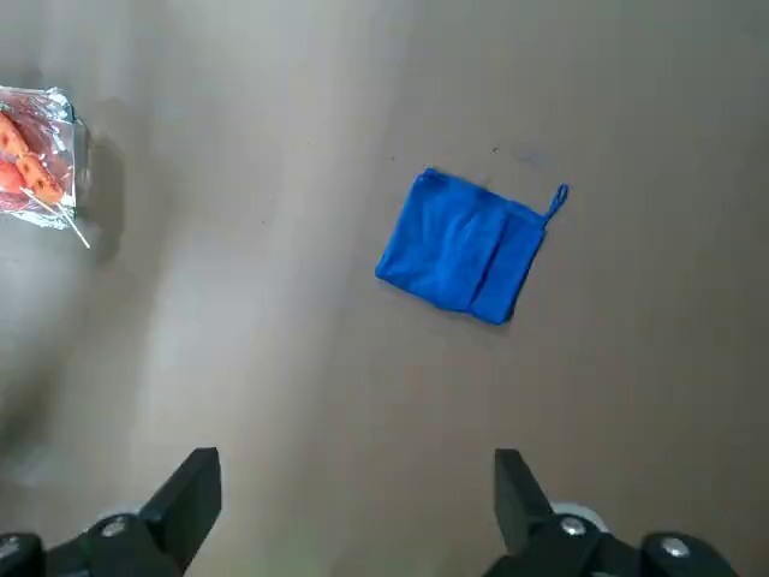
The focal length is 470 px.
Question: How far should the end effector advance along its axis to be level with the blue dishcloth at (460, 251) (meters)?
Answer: About 0.417 meters.

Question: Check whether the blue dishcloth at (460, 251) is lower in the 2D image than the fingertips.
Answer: No.

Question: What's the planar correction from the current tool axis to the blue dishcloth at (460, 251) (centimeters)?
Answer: It's 9.7 centimeters to the right and 5.4 centimeters up in the gripper's frame.

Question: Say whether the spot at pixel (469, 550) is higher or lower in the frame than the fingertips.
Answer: In the frame, the spot at pixel (469, 550) appears lower than the fingertips.

